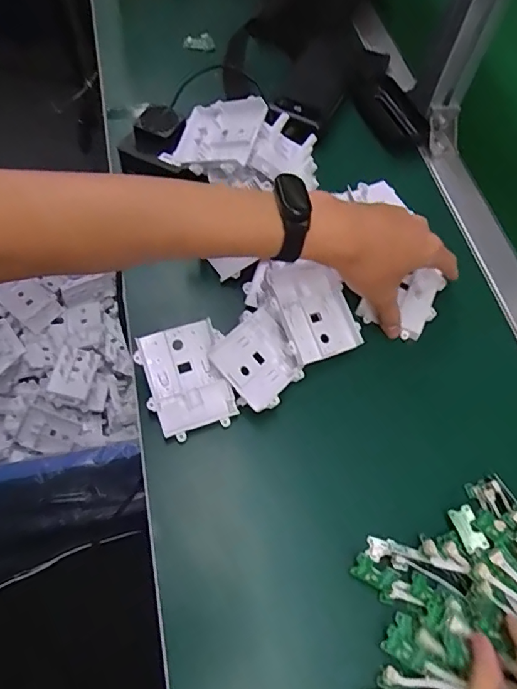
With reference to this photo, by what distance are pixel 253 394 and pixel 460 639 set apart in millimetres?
214

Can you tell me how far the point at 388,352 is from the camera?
444mm

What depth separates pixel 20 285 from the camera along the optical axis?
751 mm

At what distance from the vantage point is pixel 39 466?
0.533 meters

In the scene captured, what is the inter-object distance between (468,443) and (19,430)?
1.975 ft

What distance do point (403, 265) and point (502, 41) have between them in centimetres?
116.5

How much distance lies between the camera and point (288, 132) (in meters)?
0.577

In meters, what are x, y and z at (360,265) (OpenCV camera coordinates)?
(0.074, -0.057, 0.364)

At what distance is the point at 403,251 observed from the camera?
1.231 ft

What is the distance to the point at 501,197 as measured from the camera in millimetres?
866

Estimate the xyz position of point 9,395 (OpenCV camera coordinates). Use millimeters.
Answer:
(-367, 75, 740)

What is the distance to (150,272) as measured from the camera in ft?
1.563

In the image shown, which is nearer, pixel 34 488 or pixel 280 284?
pixel 280 284

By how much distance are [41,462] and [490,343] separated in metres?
0.471

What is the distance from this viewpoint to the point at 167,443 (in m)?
0.388

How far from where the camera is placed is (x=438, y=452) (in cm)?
42.2

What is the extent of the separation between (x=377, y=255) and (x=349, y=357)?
0.331ft

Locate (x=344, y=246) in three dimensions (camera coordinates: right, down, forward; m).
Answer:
(0.060, -0.068, 0.349)

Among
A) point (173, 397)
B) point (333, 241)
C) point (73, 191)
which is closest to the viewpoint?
point (73, 191)

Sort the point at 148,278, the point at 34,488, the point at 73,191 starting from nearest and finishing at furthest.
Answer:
the point at 73,191 < the point at 148,278 < the point at 34,488

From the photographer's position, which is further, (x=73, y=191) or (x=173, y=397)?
(x=173, y=397)

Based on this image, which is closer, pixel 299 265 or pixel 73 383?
pixel 299 265

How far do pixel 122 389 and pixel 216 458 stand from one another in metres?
0.418
